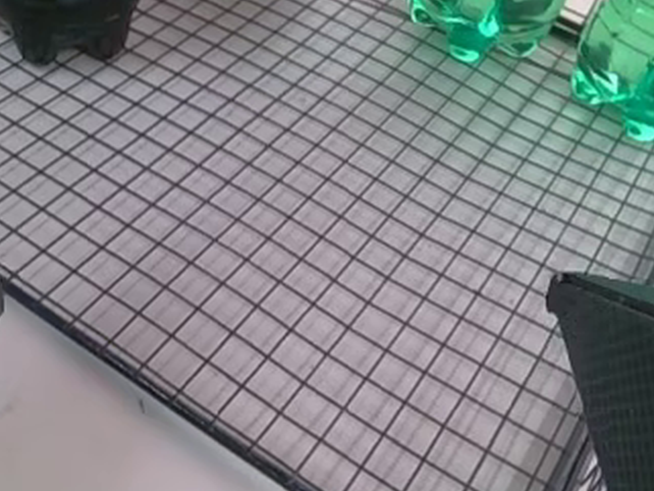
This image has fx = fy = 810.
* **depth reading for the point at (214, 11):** 34.7 centimetres
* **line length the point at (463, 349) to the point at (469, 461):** 3.7 centimetres
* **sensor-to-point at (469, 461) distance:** 22.6 centimetres
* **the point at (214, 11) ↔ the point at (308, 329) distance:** 16.8 centimetres
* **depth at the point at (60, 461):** 19.9 centimetres
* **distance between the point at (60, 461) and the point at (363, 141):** 16.6 centimetres
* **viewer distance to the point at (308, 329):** 24.5 centimetres
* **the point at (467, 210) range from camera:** 29.3 centimetres
